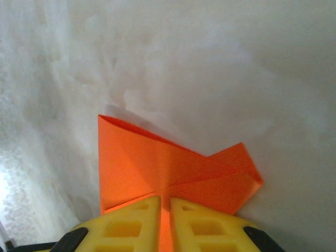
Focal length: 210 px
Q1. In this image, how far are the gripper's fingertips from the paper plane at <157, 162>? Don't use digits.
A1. two centimetres

